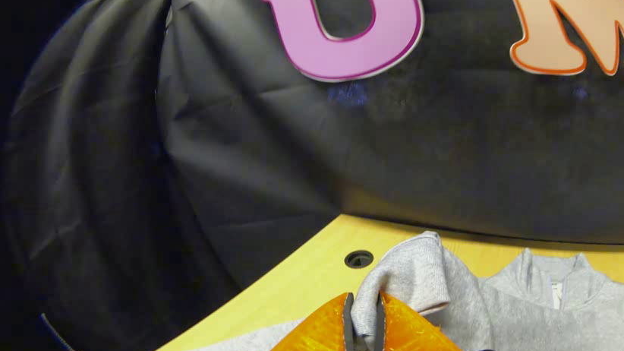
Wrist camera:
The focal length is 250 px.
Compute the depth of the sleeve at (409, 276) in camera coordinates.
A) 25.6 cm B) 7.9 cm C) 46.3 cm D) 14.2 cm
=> D)
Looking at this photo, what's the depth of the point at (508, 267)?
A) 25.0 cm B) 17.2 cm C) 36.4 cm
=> A)
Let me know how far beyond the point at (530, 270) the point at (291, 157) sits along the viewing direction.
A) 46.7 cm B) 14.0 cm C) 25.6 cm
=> C)
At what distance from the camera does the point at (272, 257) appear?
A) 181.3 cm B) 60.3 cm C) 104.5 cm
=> B)
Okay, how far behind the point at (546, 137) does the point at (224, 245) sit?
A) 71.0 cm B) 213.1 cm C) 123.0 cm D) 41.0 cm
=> D)
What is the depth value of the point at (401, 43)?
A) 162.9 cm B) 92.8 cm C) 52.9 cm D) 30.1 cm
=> D)
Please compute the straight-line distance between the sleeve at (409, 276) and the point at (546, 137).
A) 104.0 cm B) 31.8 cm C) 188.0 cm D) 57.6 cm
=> B)
